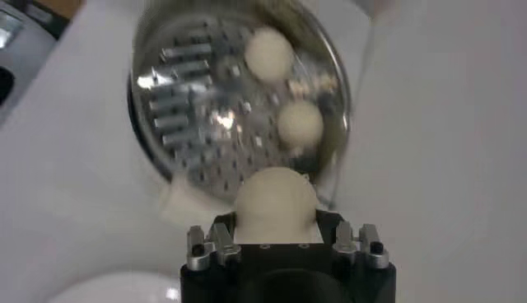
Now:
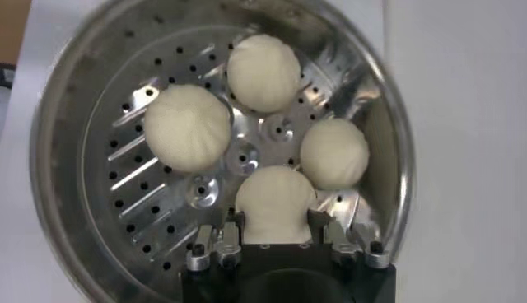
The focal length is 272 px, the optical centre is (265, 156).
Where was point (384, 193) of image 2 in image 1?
[324, 155]
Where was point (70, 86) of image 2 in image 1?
[161, 10]
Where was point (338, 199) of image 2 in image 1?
[293, 156]
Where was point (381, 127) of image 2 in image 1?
[334, 116]
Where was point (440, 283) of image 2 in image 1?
hidden
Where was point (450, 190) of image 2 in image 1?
[371, 194]
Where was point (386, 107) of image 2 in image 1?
[340, 104]
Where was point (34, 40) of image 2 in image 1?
out of view
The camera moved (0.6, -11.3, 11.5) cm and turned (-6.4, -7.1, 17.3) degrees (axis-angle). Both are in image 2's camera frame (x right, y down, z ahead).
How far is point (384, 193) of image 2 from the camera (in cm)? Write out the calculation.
Same point in image 1: (324, 155)
Lens distortion: small
With the camera's turn undone = (324, 155) rotated by (6.4, 7.1, -17.3) degrees = (353, 101)
Disparity in y = 101 - 193 = -92 px
Pixels from centre = 101 - 156 = -55 px
Depth = (focal length * move down - pixels from centre * move ahead) / disparity = (272 * (-11.3) - (-55) * 11.5) / (-92) = (-3073.6 - (-632.5)) / (-92) = -2441.1 / (-92) = 26.5 cm
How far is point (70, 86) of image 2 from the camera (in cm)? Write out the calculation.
Same point in image 1: (161, 10)
Lens distortion: small
With the camera's turn undone = (161, 10) rotated by (6.4, 7.1, -17.3) degrees = (150, 11)
Disparity in x = 150 - 70 = 80 px
Pixels from centre = 150 - 265 = -115 px
Depth = (focal length * move right - pixels from centre * move ahead) / disparity = (272 * 0.6 - (-115) * 11.5) / 80 = (163.2 - (-1322.5)) / 80 = 1485.7 / 80 = 18.6 cm
